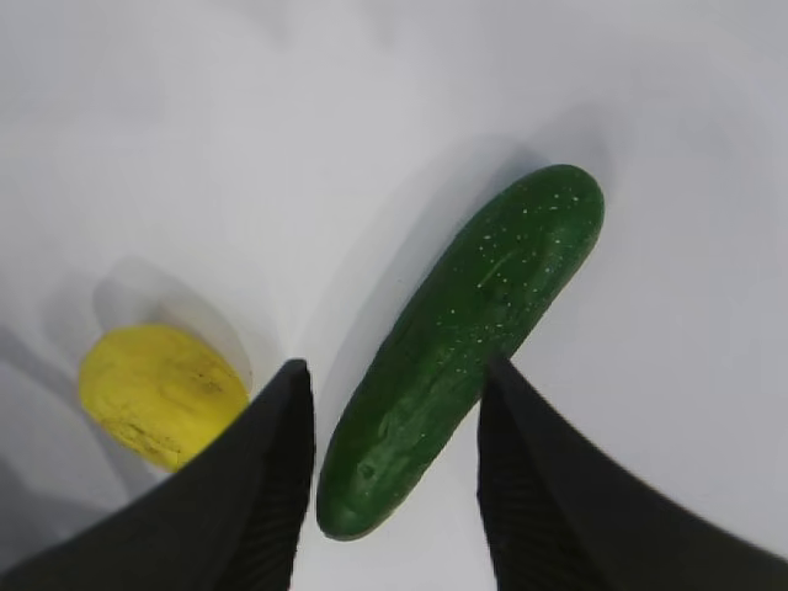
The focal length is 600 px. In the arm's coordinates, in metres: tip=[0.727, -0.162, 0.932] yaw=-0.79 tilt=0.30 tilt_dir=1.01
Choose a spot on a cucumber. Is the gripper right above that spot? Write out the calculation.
Cucumber: pixel (462, 351)
Going straight down, the gripper lands at: (406, 296)
Offset right in the picture ≈ 0.021 m
Offset up in the picture ≈ -0.017 m
Picture right, in the arm's axes = (cos(yaw), sin(yaw)) = (cos(-0.79), sin(-0.79)) = (0.704, -0.710)
Picture up, in the arm's axes = (-sin(yaw), cos(yaw)) = (0.710, 0.704)
Move = offset right × picture right + offset up × picture up = 0.021 × (0.704, -0.710) + (-0.017) × (0.710, 0.704) = (0.003, -0.027) m
Target = tip + move = (0.727, -0.162) + (0.003, -0.027) = (0.730, -0.189) m
Distance to move = √(0.003² + (-0.027)²) = 0.027 m
Lined up (within 0.02 m)? 0.027 ≥ 0.02, so no
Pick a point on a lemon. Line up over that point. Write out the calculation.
Lemon: pixel (158, 392)
Going straight down, the gripper lands at: (406, 296)
Offset right in the picture ≈ -0.091 m
Offset up in the picture ≈ -0.032 m
Picture right, in the arm's axes = (cos(yaw), sin(yaw)) = (cos(-0.79), sin(-0.79)) = (0.704, -0.710)
Picture up, in the arm's axes = (-sin(yaw), cos(yaw)) = (0.710, 0.704)
Move = offset right × picture right + offset up × picture up = -0.091 × (0.704, -0.710) + (-0.032) × (0.710, 0.704) = (-0.087, 0.042) m
Target = tip + move = (0.727, -0.162) + (-0.087, 0.042) = (0.640, -0.120) m
Distance to move = √((-0.087)² + 0.042²) = 0.097 m
Lined up before moving (within 0.02 m)? 0.097 ≥ 0.02, so no
